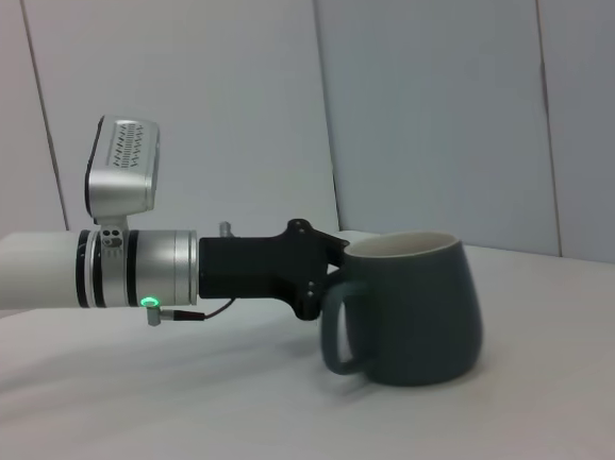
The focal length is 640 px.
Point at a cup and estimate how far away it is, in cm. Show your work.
Position in the image: (405, 289)
Edges: (322, 308), (479, 308)
Size in the image = 479 − 322 = 157 px
True size ≈ 10.7 cm
Depth = focal length × true size ÷ size in the image = 640 × 10.7 ÷ 157 = 43.6 cm
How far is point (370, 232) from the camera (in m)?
0.962
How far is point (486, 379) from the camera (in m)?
0.425
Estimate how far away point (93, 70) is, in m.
0.812
